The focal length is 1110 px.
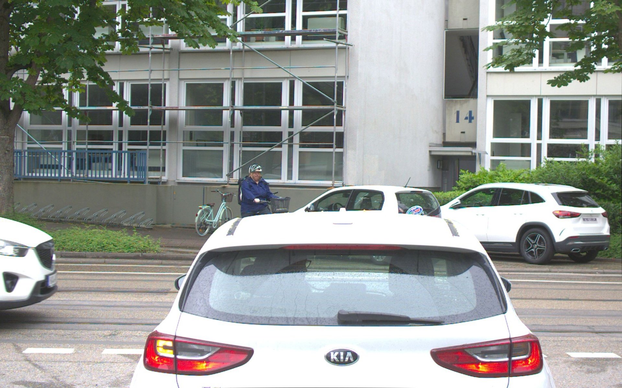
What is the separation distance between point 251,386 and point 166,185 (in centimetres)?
2699

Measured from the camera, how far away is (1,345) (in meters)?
10.3

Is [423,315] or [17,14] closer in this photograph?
[423,315]

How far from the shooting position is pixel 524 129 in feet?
125

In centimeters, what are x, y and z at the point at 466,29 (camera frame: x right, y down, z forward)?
(521, -526, 3668)

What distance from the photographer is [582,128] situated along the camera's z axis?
39047 millimetres

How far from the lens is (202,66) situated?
31675 mm

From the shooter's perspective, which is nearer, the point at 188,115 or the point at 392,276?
the point at 392,276

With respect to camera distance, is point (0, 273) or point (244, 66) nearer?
point (0, 273)

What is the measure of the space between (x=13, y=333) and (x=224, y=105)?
23248mm

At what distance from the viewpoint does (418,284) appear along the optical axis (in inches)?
170

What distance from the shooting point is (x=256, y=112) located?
3573 cm

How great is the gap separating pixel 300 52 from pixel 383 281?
26.3m

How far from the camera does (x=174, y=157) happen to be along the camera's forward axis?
106ft

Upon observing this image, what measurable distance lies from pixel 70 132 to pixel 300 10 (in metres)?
9.69

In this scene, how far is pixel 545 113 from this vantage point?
34.8 meters

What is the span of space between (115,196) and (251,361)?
27325 mm

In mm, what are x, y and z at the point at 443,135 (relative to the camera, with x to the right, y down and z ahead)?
(4353, -1747, 35905)

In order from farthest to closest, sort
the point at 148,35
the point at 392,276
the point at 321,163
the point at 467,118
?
the point at 467,118, the point at 321,163, the point at 148,35, the point at 392,276

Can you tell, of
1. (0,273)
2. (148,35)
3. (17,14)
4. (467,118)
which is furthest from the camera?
(467,118)

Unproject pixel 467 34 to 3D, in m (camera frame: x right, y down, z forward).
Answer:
(5.42, -5.31, 37.94)

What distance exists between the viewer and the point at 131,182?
107ft

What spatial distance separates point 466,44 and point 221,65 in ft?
35.9
